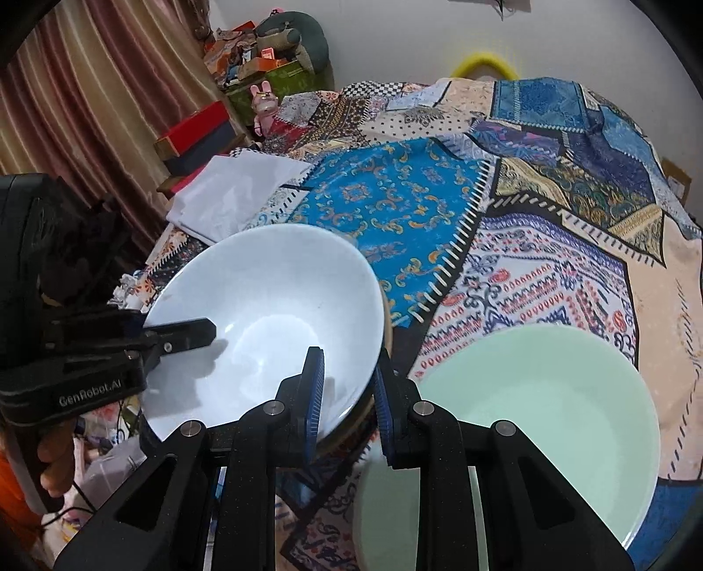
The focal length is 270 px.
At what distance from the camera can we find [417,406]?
7.5 centimetres

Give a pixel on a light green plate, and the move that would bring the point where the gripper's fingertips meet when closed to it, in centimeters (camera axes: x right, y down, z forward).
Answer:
(540, 421), offset (11.0, 3.6, -1.9)

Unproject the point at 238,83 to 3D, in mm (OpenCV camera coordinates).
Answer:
(-579, -1155, 1089)

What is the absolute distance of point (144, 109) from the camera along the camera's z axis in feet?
3.057

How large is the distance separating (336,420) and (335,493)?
79mm

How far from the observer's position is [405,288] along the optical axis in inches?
8.13

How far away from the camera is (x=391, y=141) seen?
0.473 m

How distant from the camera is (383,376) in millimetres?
92

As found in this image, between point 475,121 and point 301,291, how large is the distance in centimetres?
50.6

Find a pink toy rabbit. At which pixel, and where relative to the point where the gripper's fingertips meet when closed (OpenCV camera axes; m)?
[263, 105], offset (-0.283, -0.693, 0.631)

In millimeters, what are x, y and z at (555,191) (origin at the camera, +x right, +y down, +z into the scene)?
(219, -104, 203)

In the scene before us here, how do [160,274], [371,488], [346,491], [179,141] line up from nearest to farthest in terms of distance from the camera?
1. [371,488]
2. [346,491]
3. [160,274]
4. [179,141]

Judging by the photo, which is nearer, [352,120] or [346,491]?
[346,491]

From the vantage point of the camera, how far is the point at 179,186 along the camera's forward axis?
67.0 cm

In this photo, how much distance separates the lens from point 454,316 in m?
0.175

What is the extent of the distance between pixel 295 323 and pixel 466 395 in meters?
0.109

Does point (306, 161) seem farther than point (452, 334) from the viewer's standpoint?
Yes

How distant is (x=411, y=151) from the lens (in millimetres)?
300

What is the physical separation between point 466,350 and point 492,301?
5.7cm
